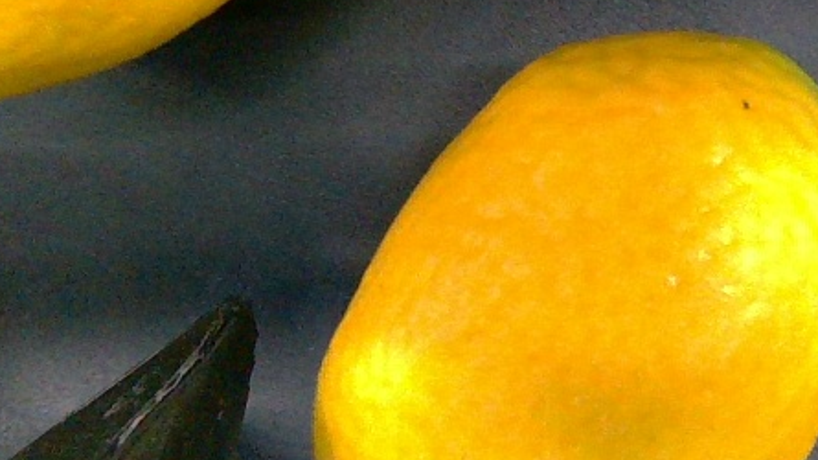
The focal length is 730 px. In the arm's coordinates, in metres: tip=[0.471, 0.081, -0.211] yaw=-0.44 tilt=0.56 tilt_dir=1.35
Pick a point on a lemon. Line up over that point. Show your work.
Lemon: at (600, 341)
Spot straight below the gripper: (561, 326)
Error right in the image ≈ 0.005 m
Error up in the image ≈ 0.006 m (measured in the arm's xy plane; from this camera angle, the point appears below the landing spot)
Image right, in the arm's axes = (cos(yaw), sin(yaw)) = (cos(-0.44), sin(-0.44)) = (0.905, -0.426)
Image up, in the arm's axes = (-sin(yaw), cos(yaw)) = (0.426, 0.905)
Move = error right × image right + error up × image up = 0.005 × (0.905, -0.426) + 0.006 × (0.426, 0.905) = (0.007, 0.003) m
New position = tip + move = (0.471, 0.081) + (0.007, 0.003) = (0.478, 0.084) m
Distance to move = √(0.007² + 0.003²) = 0.008 m
Lined up already (within 0.02 m)? 0.008 < 0.02, so yes
